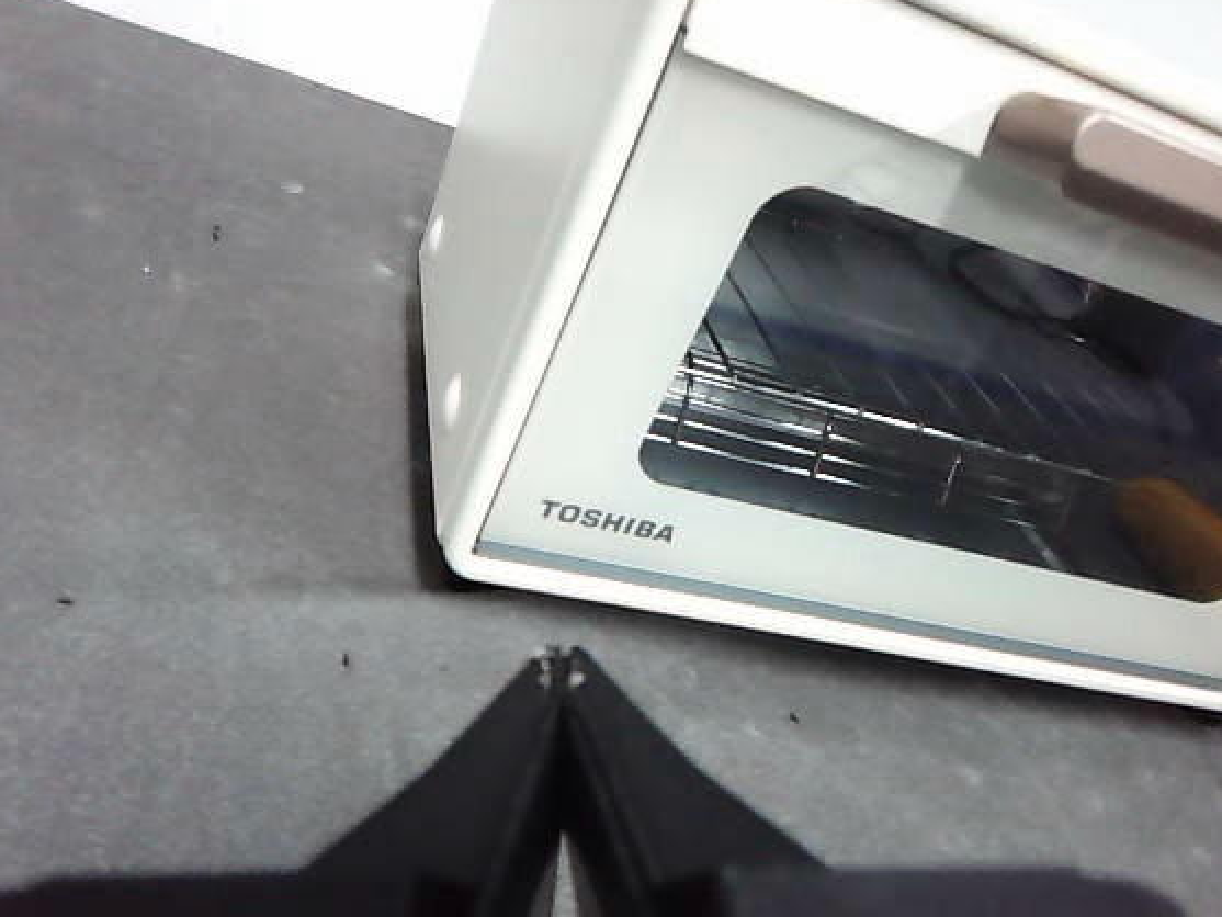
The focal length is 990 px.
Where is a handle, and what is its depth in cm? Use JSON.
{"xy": [1106, 161], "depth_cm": 20.1}
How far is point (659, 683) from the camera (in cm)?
31.3
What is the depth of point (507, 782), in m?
0.092
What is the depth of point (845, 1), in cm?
19.8
